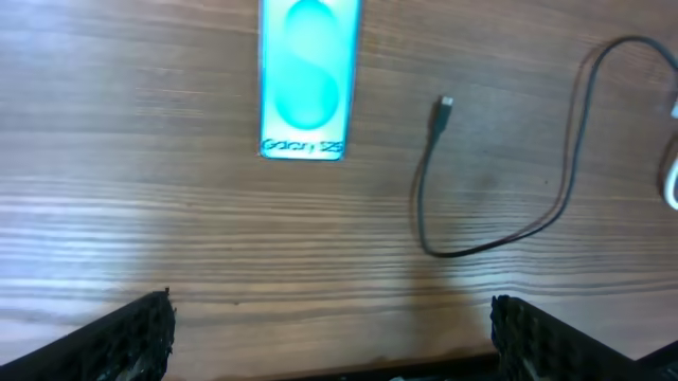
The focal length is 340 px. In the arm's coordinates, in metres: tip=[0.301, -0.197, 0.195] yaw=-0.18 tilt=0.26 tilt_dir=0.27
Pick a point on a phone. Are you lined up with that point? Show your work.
Phone: pixel (309, 26)
Spot straight below the gripper: (281, 151)
Error right in the picture ≈ 0.025 m
Error up in the picture ≈ 0.093 m
Picture right, in the arm's axes = (cos(yaw), sin(yaw)) = (cos(-0.18), sin(-0.18)) = (0.984, -0.179)
Picture up, in the arm's axes = (-sin(yaw), cos(yaw)) = (0.179, 0.984)
Move = error right * picture right + error up * picture up = 0.025 * (0.984, -0.179) + 0.093 * (0.179, 0.984) = (0.041, 0.087) m
New position = tip + move = (0.301, -0.197) + (0.041, 0.087) = (0.342, -0.110) m
Distance to move = sqrt(0.041^2 + 0.087^2) = 0.096 m
Lined up (within 0.02 m)? 0.096 >= 0.02, so no
